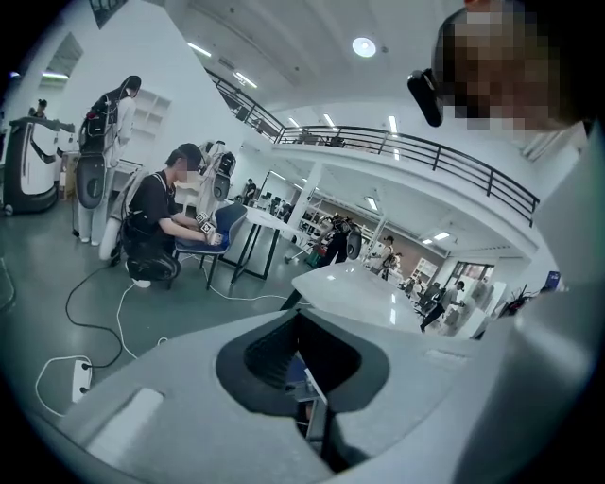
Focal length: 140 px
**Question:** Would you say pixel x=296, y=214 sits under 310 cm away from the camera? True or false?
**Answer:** false

